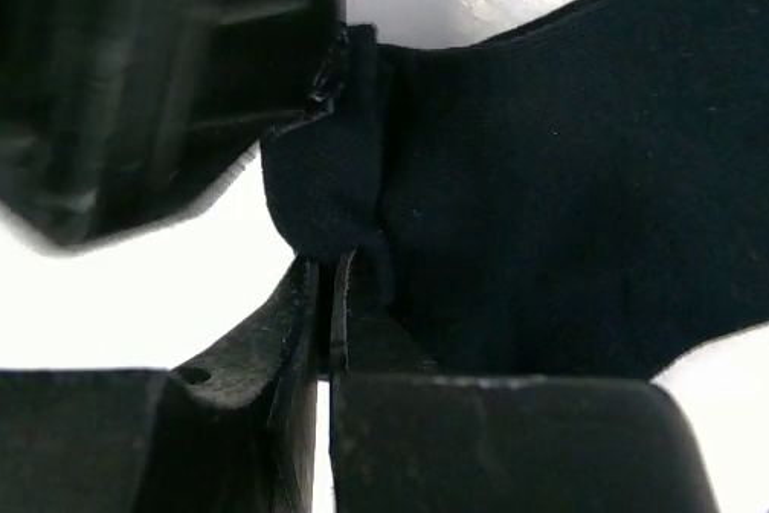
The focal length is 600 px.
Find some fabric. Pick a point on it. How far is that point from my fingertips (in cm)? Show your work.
Where the fingertips would meet: pixel (331, 267), depth: about 14.9 cm
Fabric: pixel (586, 191), depth: about 14.5 cm
Ahead = object depth - fingertip depth = 14.5 - 14.9 = -0.4 cm
Right of the fingertips: about 6.2 cm
Down from the fingertips: about -1.9 cm
Distance = sqrt(ahead^2 + right^2 + down^2) = sqrt((-0.4)^2 + 6.2^2 + (-1.9)^2) = 6.5 cm
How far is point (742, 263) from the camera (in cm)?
13.8
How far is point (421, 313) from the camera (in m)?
0.158
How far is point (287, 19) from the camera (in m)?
0.089
